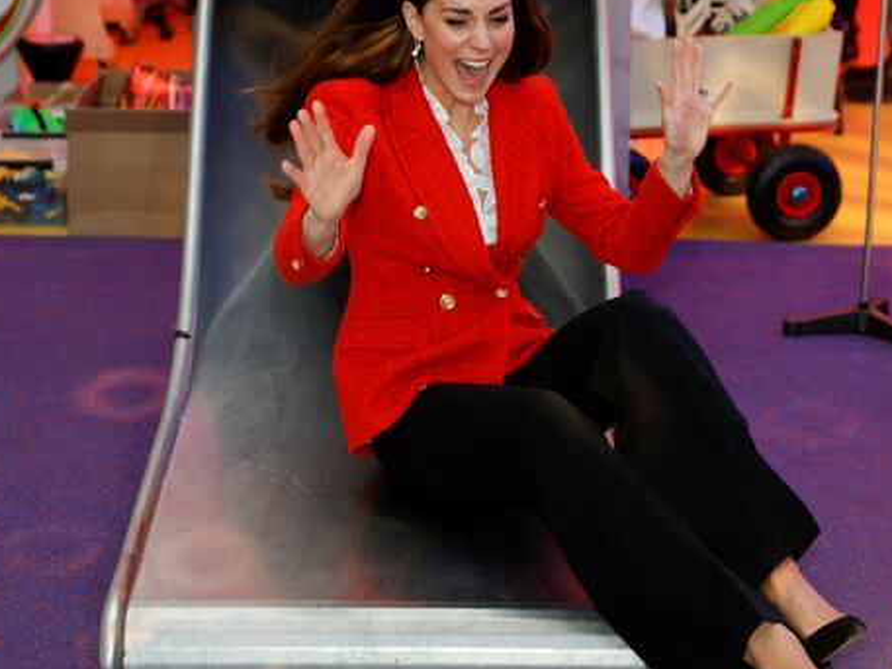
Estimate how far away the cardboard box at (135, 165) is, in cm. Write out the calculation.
Endpoints: (127, 109), (127, 237)
True size ~ 29.7 cm
Apparent size = 237 - 109 = 128 px
Focal length ~ 2000 px
Distance from the camera = focal length * true size / apparent size = 2000 * 29.7 / 128 = 464.1 cm
